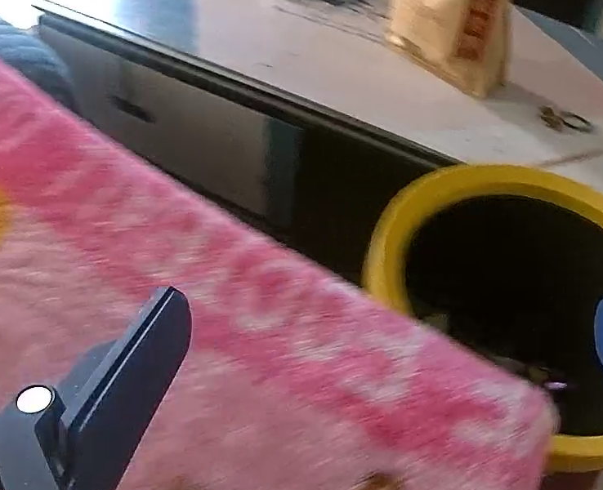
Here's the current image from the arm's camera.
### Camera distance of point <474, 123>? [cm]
around 61.5 cm

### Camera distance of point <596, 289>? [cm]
around 41.3 cm

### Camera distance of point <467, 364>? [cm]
around 22.6 cm

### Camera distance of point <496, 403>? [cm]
around 21.1 cm

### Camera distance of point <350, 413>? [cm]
around 20.6 cm

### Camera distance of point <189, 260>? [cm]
around 25.5 cm

